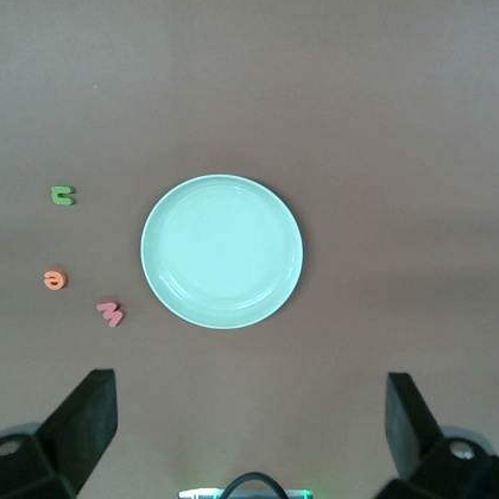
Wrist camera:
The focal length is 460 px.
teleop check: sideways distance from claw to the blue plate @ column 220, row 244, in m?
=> left: 0.068 m
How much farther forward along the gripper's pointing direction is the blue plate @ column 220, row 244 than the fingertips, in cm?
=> about 42.1 cm
